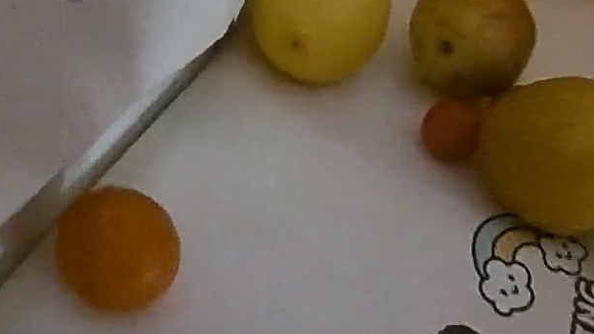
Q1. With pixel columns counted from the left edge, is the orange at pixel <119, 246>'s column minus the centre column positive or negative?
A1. negative

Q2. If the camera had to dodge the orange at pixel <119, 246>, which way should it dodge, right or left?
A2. right

